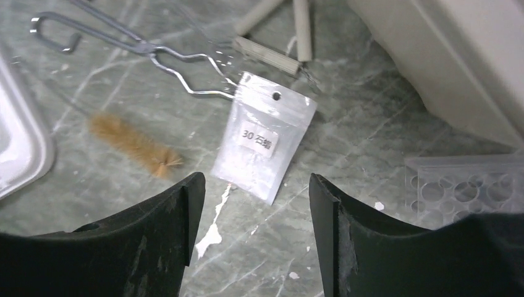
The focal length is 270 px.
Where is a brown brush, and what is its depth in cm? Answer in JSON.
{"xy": [147, 151], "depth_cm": 22.7}
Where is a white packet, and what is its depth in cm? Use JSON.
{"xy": [272, 112], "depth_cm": 19.8}
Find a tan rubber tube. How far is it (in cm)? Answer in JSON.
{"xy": [241, 29], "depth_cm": 21.1}
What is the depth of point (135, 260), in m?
0.075
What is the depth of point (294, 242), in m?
0.230
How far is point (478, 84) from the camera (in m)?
0.071
